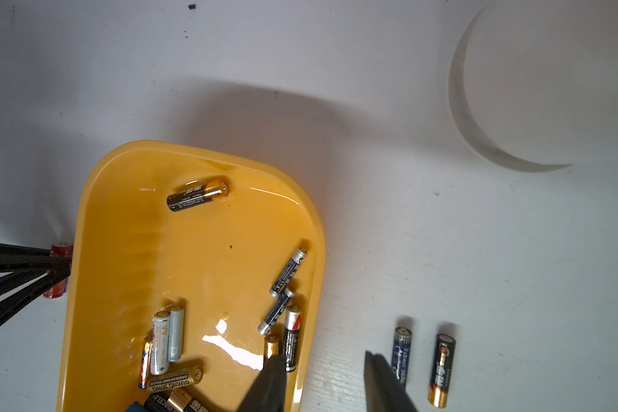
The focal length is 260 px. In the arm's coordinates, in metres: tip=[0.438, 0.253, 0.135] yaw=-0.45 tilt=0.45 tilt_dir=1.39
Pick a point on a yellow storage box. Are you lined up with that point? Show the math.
Yellow storage box: pixel (198, 262)
Spot straight below the gripper: (341, 280)
Offset right in the picture ≈ -0.124 m
Offset up in the picture ≈ 0.011 m
Picture right, in the arm's axes = (cos(yaw), sin(yaw)) = (cos(-0.45), sin(-0.45)) = (0.900, -0.435)
Picture up, in the arm's axes = (-sin(yaw), cos(yaw)) = (0.435, 0.900)
Move = offset right × picture right + offset up × picture up = -0.124 × (0.900, -0.435) + 0.011 × (0.435, 0.900) = (-0.107, 0.064) m
Goal = tip + move = (0.438, 0.253) + (-0.107, 0.064) = (0.331, 0.317) m
Length of the move = √((-0.107)² + 0.064²) = 0.125 m
Lined up (within 0.02 m)? 0.125 ≥ 0.02, so no
